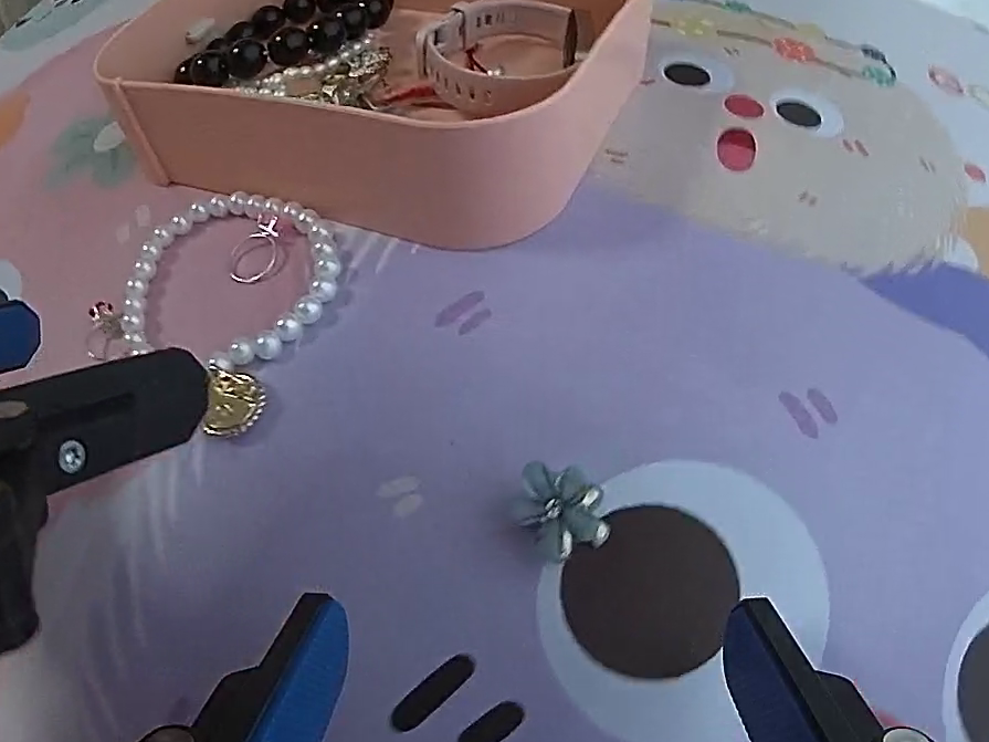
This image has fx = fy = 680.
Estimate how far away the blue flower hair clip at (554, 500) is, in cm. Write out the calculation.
Physical size ~ 2.2 cm
Edge pixels: (526, 465), (589, 544)
Size in the image = sqrt((589 - 526)**2 + (544 - 465)**2) = 101 px
Depth = focal length * physical size / size in the image = 680 * 2.2 / 101 = 14.8 cm
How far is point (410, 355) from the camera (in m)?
0.172
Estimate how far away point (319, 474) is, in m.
0.157
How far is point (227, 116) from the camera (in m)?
0.163
